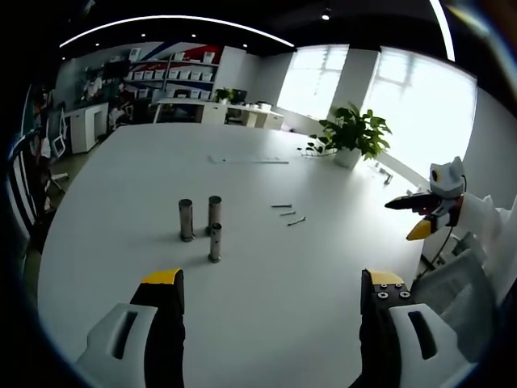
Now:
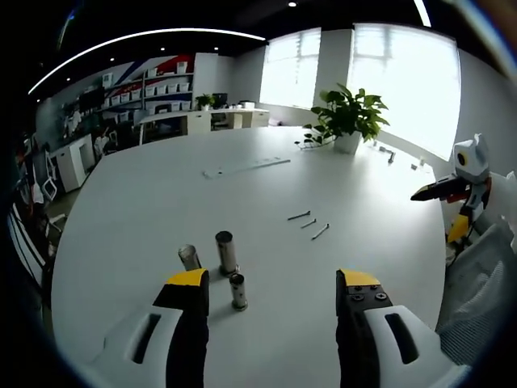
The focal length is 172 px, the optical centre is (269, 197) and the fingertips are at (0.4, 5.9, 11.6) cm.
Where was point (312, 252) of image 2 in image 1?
[285, 236]
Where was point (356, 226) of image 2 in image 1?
[332, 226]
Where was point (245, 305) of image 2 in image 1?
[219, 259]
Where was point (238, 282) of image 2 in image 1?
[218, 229]
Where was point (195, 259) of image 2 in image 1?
[189, 209]
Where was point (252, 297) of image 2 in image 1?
[226, 255]
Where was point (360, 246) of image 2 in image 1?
[331, 241]
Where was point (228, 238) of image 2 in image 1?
[217, 201]
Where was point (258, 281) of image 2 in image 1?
[234, 245]
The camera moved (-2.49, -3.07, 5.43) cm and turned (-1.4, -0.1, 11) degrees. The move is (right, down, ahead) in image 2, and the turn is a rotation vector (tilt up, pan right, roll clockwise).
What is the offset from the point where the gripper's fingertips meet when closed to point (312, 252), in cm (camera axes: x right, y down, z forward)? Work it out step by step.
Match in image 1: (285, 236)
Lens distortion: too large to triangulate
Depth by eye: about 25.0 cm
Right of the camera: about 6.6 cm
Down from the camera: about 8.5 cm
From the fingertips = (right, down, depth) - fingertips = (6.6, 8.5, 25.0) - (0.4, 5.9, 11.6) = (6.2, 2.6, 13.4) cm
Between the fingers? no
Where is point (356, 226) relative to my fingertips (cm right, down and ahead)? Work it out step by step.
Match in image 1: (332, 226)
Lens distortion: too large to triangulate
Depth by eye: about 30.9 cm
Right of the camera: about 17.4 cm
Down from the camera: about 5.8 cm
From the fingertips = (right, down, depth) - fingertips = (17.4, 5.8, 30.9) - (0.4, 5.9, 11.6) = (17.0, -0.1, 19.3) cm
Between the fingers? no
